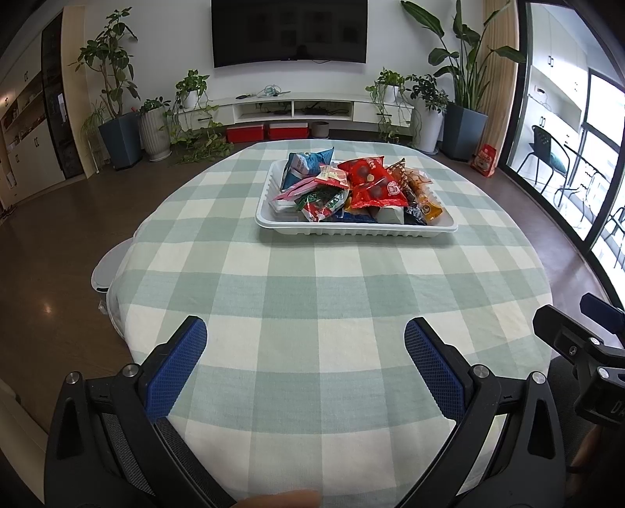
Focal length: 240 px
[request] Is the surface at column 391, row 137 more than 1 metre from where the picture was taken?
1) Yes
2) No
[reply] 1
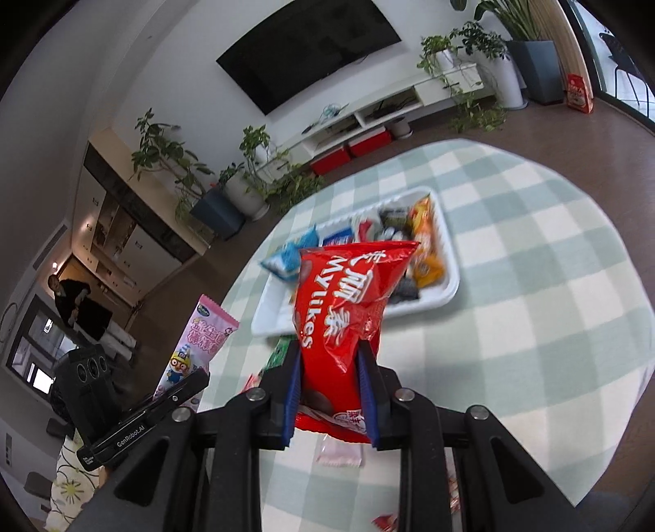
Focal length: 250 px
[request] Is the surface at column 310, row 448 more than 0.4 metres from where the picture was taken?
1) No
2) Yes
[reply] 1
